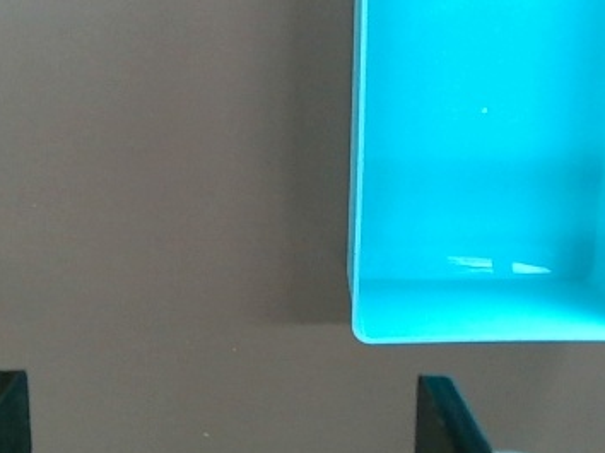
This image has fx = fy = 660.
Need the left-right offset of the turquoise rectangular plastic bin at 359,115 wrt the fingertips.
Right 0.074 m
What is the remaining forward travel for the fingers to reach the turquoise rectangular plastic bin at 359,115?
About 0.304 m
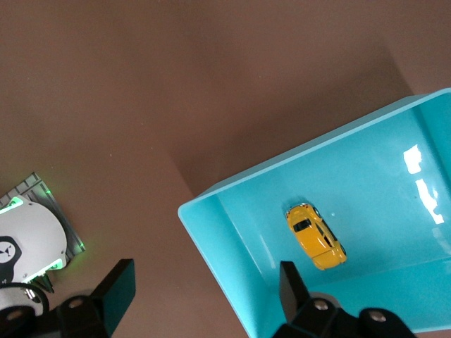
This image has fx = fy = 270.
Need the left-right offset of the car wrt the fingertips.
Right 0.135 m
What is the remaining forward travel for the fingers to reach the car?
About 0.203 m
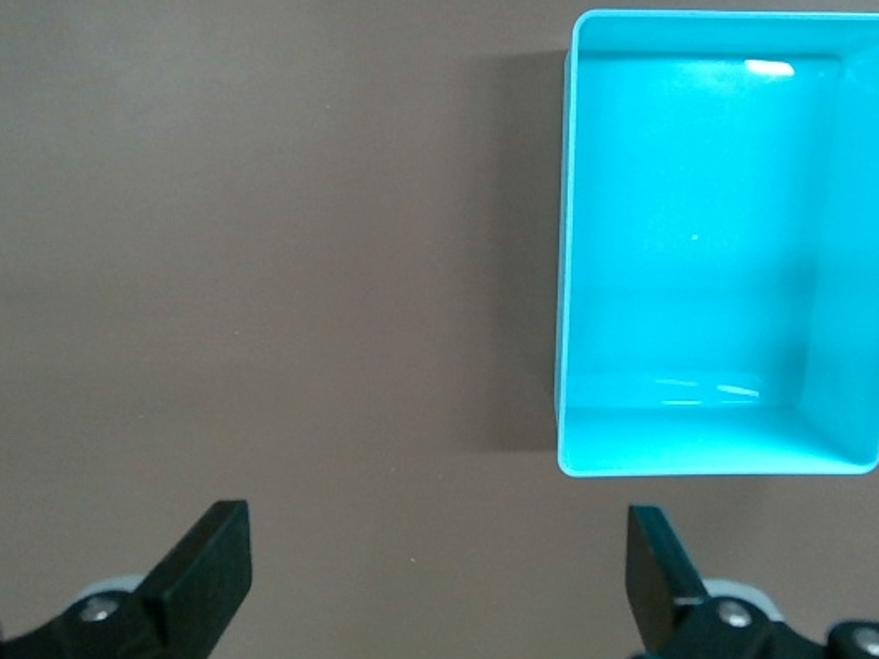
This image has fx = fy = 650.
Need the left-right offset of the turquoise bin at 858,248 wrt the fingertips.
Right 0.298 m
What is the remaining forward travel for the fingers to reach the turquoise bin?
About 0.331 m
